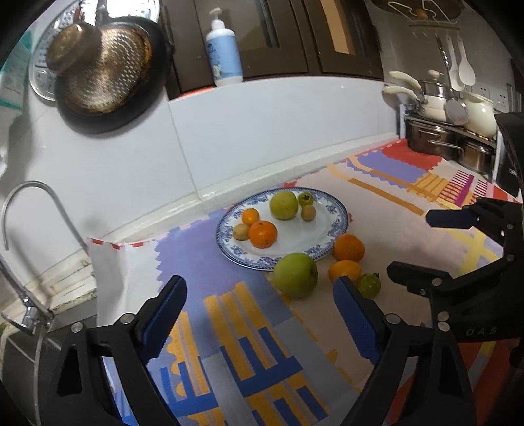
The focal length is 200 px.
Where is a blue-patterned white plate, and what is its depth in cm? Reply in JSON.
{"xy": [313, 238], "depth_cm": 28.8}
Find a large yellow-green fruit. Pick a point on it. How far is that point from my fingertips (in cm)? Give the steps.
Where the fingertips would meet: pixel (259, 275), depth ≈ 13.1 cm
Large yellow-green fruit: pixel (282, 203), depth ≈ 32.2 cm
Forward = object depth - fingertip depth = 32.2 - 13.1 = 19.1 cm
Right of the fingertips ≈ 3.8 cm
Down from the fingertips ≈ -6.6 cm
Straight-line distance = √(forward² + right² + down²) = √(19.1² + 3.8² + (-6.6)²) = 20.6 cm
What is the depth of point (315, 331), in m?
0.177
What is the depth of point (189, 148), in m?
0.339
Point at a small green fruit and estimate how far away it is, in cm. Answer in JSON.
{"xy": [295, 274], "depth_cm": 19.7}
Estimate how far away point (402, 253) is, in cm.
22.5
